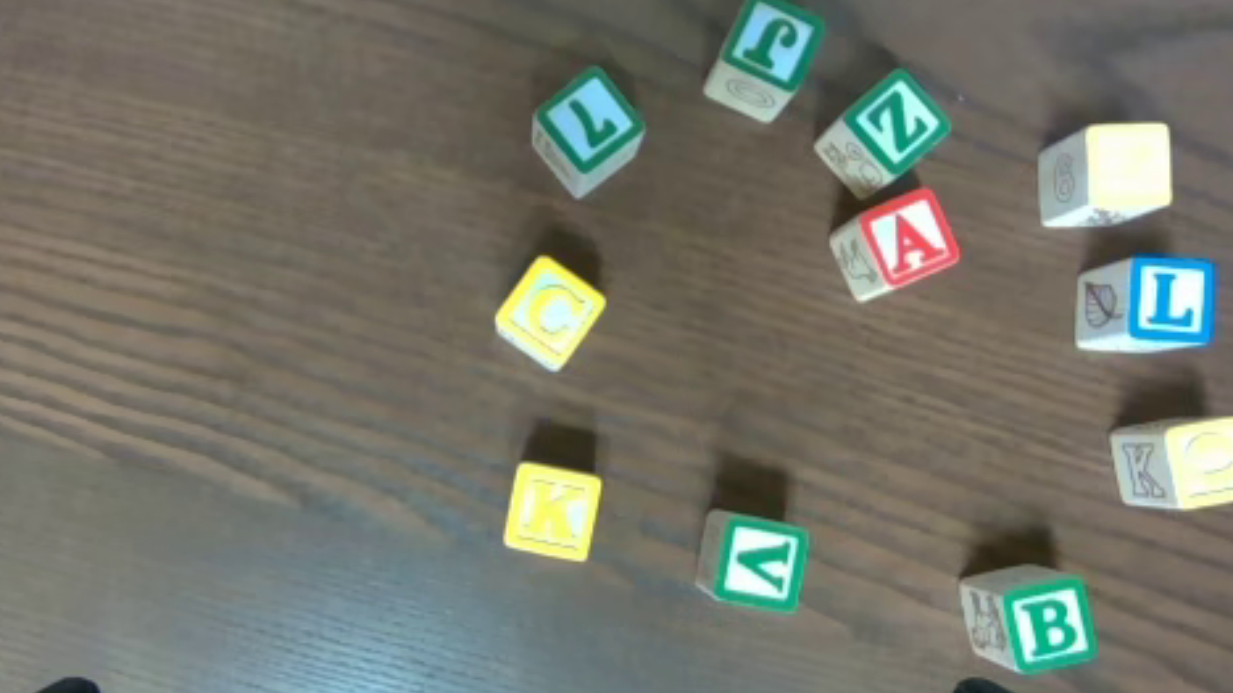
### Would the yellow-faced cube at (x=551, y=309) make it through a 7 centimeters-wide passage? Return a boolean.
true

